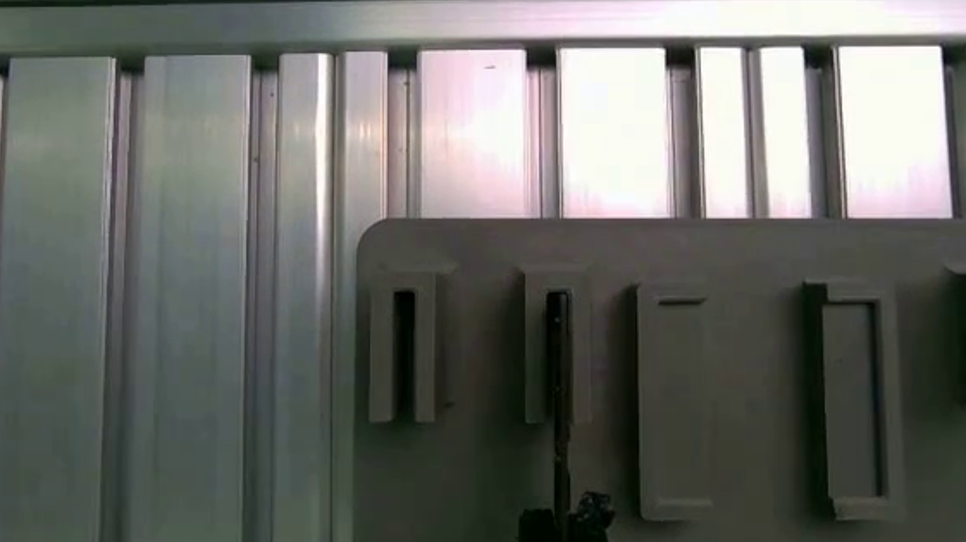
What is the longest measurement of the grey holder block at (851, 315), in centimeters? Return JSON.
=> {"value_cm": 5.9}
